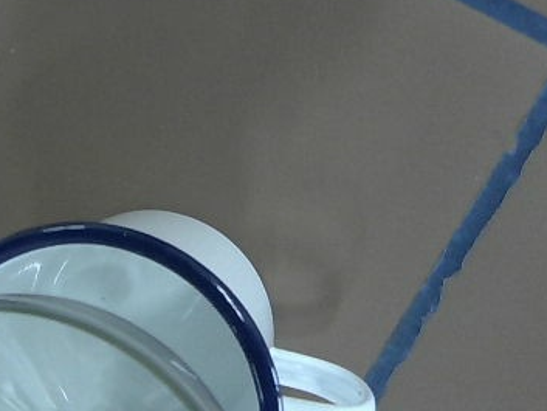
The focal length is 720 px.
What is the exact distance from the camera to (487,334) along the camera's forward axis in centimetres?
29.3

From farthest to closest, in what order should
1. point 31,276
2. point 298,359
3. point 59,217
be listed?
point 59,217
point 298,359
point 31,276

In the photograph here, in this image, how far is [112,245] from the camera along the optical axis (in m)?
0.197

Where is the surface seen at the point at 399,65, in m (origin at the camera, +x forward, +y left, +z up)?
(0.283, -0.049, 0.054)

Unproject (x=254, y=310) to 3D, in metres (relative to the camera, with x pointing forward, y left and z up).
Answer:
(0.277, 0.007, -0.040)

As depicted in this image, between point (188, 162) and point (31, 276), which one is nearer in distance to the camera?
point (31, 276)

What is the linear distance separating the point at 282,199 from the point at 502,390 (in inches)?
4.45

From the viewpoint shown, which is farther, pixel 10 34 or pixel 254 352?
pixel 10 34

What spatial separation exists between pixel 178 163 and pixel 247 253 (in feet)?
0.151

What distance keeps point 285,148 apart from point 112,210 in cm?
7.6

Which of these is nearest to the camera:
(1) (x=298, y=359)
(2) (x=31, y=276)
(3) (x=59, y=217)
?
(2) (x=31, y=276)

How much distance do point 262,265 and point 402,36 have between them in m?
0.106

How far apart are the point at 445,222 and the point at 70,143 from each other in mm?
154

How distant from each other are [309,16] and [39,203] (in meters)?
0.135

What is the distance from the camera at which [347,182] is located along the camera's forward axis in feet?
0.948

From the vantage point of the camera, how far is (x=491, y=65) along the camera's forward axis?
282mm

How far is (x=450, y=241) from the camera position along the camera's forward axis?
29.0cm

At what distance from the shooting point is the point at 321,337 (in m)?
0.296

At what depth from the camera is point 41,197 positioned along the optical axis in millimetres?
296

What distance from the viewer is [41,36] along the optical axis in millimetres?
289

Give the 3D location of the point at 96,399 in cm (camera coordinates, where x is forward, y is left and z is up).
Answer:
(19.6, 4.8, -5.3)

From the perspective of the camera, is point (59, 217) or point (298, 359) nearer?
point (298, 359)

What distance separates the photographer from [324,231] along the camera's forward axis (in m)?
0.291
